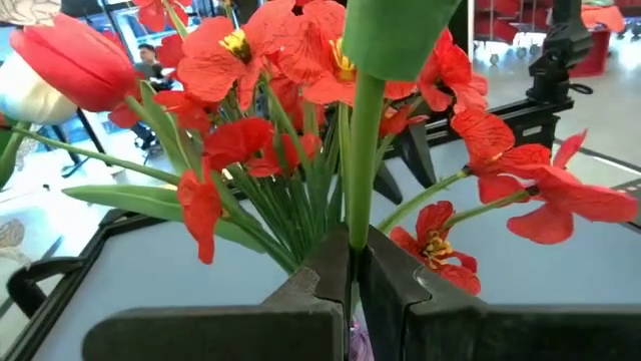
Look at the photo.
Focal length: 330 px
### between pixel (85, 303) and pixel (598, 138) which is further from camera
pixel (598, 138)

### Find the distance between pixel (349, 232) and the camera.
0.095m

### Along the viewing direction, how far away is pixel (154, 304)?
0.427m

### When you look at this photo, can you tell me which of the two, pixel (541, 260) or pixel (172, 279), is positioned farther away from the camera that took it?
pixel (172, 279)

